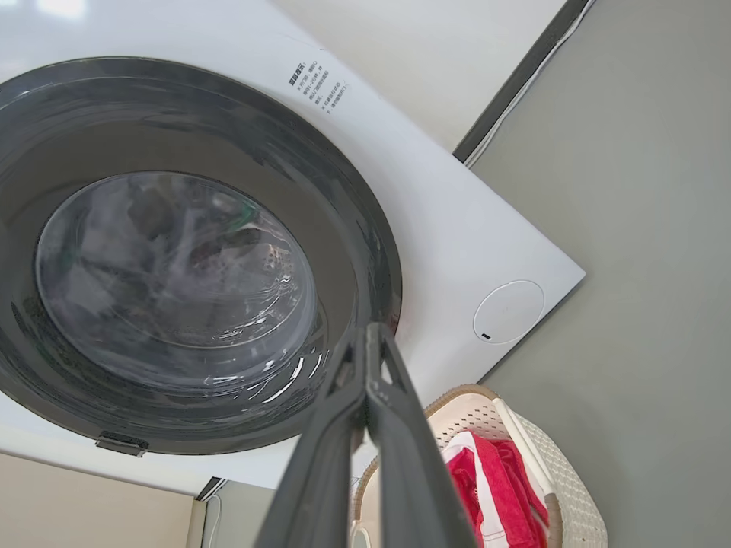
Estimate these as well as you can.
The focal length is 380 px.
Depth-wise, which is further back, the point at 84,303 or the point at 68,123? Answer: The point at 84,303
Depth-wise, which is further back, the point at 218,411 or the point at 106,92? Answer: The point at 218,411
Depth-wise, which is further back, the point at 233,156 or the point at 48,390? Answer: The point at 48,390
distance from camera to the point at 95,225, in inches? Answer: 14.8 in
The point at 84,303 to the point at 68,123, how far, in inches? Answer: 8.4 in
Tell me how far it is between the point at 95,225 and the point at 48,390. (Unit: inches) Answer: 8.6 in
